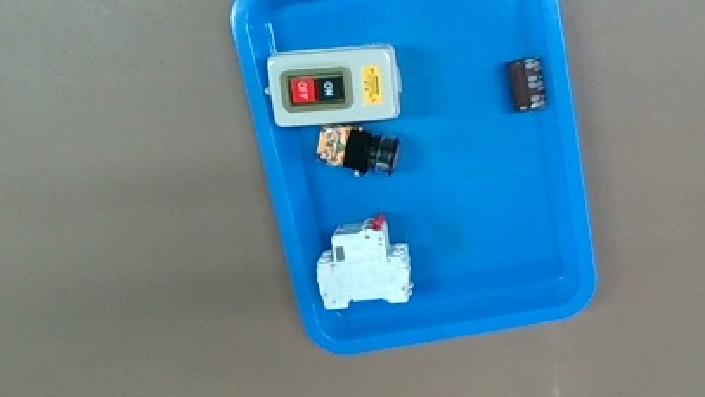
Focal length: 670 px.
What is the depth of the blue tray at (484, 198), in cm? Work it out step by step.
Actual size ≈ 26.1 cm
Edge pixels: (267, 174), (574, 117)
Size in the image = √((574 − 267)² + (174 − 117)²) = 312 px
Distance from the camera = focal length × actual size / size in the image = 670 × 26.1 / 312 = 56.0 cm
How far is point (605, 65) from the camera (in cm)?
57.5
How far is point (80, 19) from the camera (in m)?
0.562
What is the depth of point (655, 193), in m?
0.601
